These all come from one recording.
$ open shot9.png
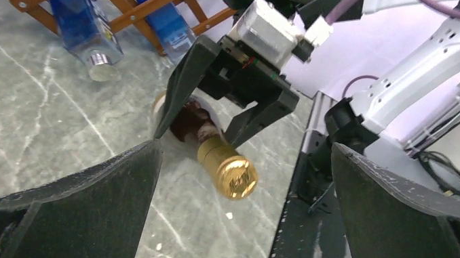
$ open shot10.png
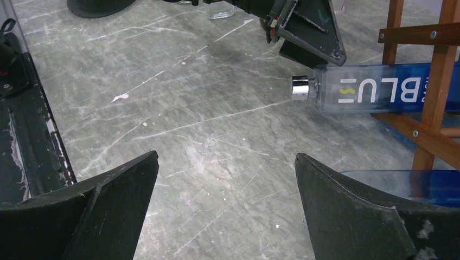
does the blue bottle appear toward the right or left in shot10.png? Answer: right
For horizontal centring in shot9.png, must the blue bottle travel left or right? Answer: right
